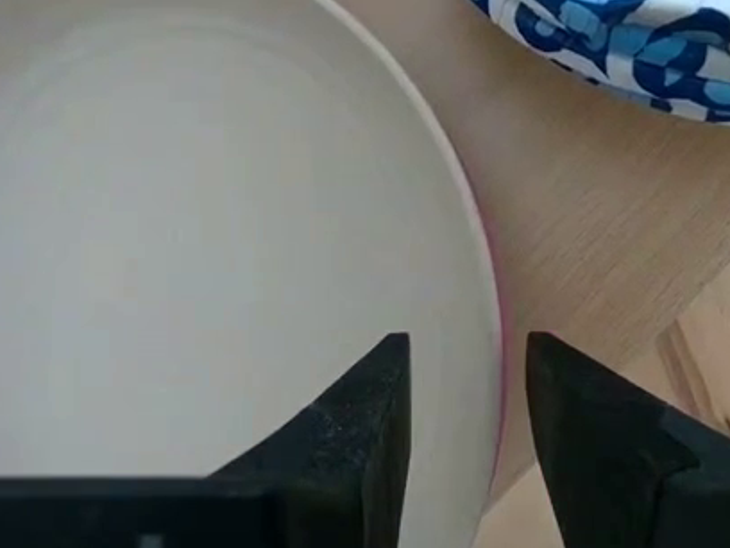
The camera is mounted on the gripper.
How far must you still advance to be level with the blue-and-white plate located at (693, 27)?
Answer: 7 mm
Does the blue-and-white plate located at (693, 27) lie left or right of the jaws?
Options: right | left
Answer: right
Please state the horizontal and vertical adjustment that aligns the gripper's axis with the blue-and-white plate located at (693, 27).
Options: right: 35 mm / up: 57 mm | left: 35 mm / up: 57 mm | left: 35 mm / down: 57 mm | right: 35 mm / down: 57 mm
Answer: right: 35 mm / up: 57 mm
